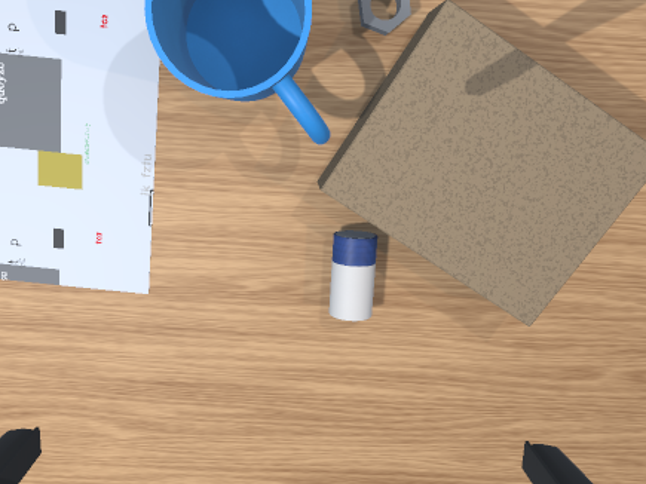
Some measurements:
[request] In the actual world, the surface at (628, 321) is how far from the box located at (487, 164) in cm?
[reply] 15.6 cm
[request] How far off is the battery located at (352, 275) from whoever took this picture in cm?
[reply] 34.9 cm
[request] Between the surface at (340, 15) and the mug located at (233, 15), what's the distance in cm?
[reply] 6.0 cm
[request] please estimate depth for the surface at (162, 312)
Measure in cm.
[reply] 37.4 cm
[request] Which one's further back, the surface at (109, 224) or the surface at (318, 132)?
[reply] the surface at (109, 224)
